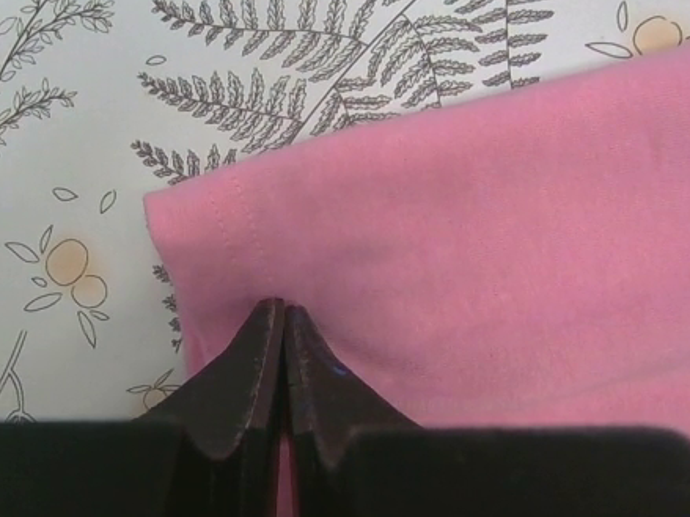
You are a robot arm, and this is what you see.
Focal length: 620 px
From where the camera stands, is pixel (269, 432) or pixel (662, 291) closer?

pixel (269, 432)

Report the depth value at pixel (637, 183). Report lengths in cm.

14.7 cm

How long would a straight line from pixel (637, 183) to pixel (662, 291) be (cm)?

2.5 cm

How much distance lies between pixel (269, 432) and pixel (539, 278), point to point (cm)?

9.4 cm

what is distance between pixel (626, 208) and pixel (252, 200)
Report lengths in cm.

8.7 cm

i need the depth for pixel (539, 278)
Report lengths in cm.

14.9 cm

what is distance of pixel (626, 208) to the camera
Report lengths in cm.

14.8 cm

